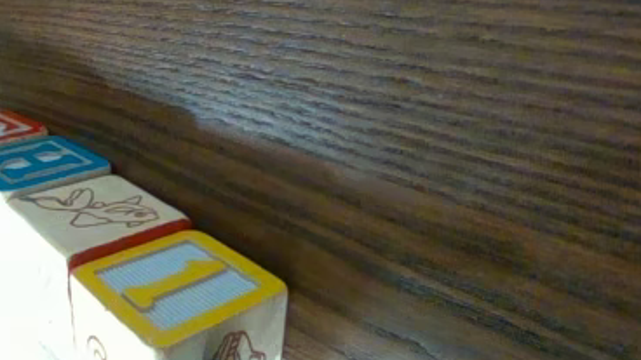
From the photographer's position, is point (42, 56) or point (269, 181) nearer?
point (269, 181)

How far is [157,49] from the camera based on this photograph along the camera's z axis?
0.389 ft

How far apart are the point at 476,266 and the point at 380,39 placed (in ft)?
0.12

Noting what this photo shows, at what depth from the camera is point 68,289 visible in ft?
0.33

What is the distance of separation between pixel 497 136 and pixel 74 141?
113 millimetres

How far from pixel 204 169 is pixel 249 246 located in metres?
0.02

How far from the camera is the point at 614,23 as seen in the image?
7.2cm

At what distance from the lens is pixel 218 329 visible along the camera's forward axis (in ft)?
0.31

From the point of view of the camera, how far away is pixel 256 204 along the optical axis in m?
0.11

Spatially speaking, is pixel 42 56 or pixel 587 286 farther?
pixel 42 56

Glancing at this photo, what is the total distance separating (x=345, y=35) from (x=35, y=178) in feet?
0.27

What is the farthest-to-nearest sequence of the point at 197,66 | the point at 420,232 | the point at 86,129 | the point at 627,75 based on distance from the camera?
1. the point at 86,129
2. the point at 197,66
3. the point at 420,232
4. the point at 627,75

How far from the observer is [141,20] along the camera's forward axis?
0.391 ft

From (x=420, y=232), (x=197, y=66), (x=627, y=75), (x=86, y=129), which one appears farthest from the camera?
(x=86, y=129)

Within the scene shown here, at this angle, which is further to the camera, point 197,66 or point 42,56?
point 42,56

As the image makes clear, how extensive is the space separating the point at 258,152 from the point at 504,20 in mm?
50

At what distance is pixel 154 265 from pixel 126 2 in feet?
0.20

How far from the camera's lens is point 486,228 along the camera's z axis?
0.284ft

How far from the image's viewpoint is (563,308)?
83 mm

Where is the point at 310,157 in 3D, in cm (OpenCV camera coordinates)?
(-0.2, -0.4, 10.2)

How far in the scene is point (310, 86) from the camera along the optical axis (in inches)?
3.87

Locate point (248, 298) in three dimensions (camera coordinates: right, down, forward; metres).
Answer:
(-0.013, 0.021, 0.100)

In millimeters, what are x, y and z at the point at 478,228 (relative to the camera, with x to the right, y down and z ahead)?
(22, 7, 87)
